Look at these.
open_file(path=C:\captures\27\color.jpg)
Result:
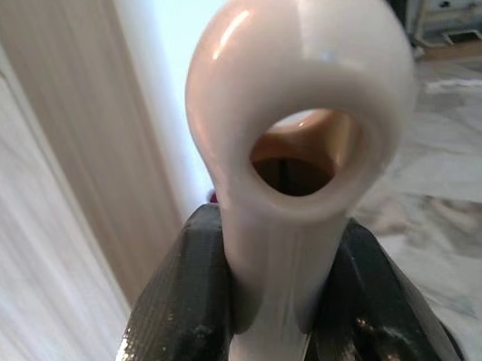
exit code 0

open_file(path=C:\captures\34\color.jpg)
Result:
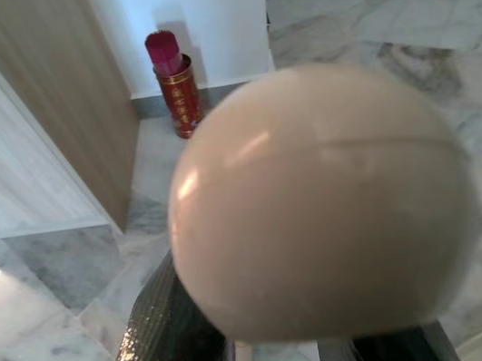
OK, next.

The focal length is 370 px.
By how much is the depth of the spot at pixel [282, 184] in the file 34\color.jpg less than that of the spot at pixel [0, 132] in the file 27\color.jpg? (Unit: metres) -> 0.455 m
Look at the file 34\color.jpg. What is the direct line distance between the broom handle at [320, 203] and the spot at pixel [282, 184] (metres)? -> 0.007 m
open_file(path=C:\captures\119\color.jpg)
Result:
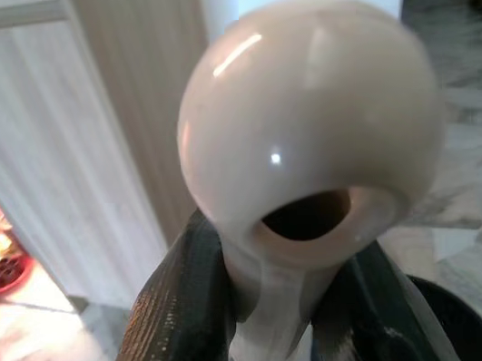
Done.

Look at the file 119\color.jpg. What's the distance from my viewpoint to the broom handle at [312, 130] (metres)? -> 0.055 m
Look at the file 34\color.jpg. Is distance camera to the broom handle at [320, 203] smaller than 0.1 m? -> yes
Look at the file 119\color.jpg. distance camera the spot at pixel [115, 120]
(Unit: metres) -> 0.581 m
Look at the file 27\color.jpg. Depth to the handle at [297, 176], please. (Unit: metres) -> 0.064 m
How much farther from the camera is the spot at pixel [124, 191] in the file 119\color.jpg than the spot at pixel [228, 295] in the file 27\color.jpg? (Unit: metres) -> 0.616 m
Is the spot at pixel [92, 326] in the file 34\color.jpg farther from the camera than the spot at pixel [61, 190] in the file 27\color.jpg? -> yes
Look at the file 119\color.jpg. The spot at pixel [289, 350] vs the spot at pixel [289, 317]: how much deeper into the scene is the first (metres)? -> 0.021 m
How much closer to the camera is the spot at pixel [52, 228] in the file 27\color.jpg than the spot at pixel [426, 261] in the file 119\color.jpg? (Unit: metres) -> 0.356 m
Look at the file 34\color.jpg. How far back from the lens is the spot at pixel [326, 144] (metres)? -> 0.062 m
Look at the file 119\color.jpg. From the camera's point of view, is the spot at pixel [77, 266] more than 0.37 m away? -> yes
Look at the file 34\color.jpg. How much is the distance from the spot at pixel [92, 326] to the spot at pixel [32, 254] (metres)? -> 0.259 m
